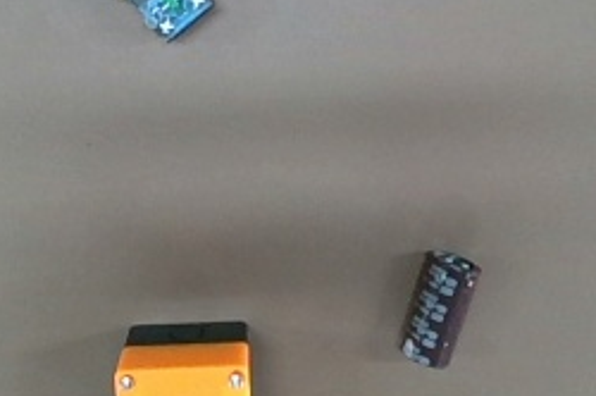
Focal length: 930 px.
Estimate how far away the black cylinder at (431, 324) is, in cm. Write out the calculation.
Physical span ≈ 6.8 cm
Endpoints: (418, 364), (455, 253)
Span in the image = √((455 − 418)² + (364 − 253)²) = 117 px
Distance = focal length × physical span / span in the image = 930 × 6.8 / 117 = 54.1 cm
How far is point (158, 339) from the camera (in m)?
0.532
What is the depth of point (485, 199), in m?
0.540
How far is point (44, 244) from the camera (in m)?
0.541
